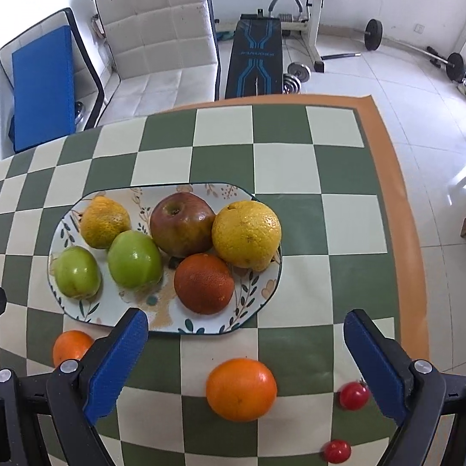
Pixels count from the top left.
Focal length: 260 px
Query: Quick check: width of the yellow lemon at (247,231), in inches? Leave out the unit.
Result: 2.3
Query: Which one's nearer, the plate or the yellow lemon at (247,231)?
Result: yellow lemon
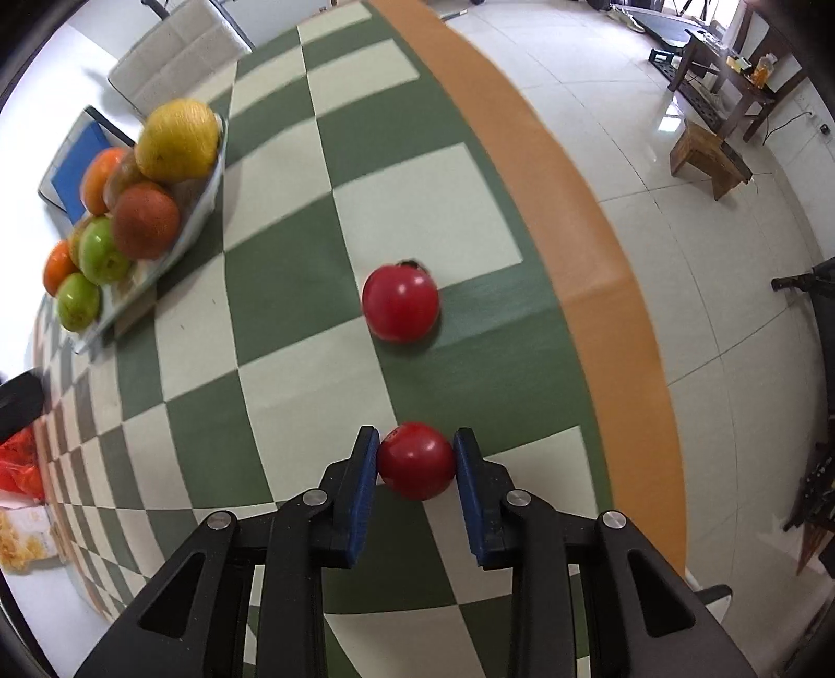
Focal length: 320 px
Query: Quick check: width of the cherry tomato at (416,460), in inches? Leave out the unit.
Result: 1.2
